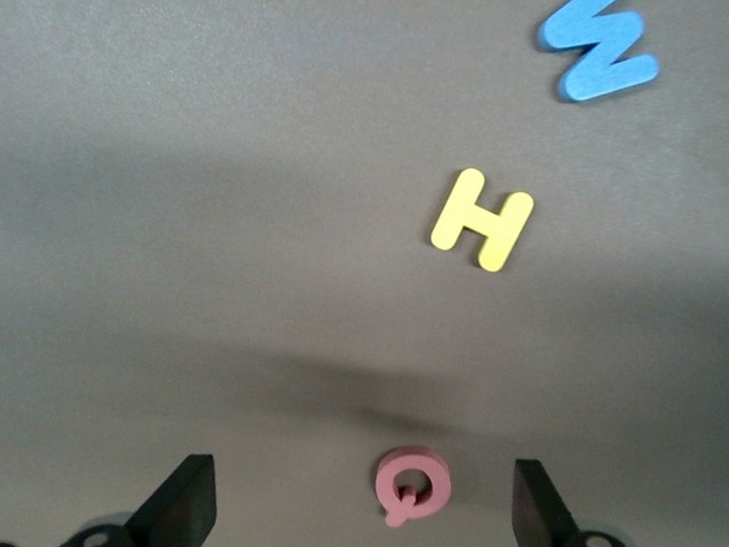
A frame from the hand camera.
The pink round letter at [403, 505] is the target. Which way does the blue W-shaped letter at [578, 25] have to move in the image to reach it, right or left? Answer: left
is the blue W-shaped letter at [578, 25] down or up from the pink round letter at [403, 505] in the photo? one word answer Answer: up
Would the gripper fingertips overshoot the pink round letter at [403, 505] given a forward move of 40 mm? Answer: No.
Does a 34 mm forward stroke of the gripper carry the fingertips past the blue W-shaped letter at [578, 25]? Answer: Yes.
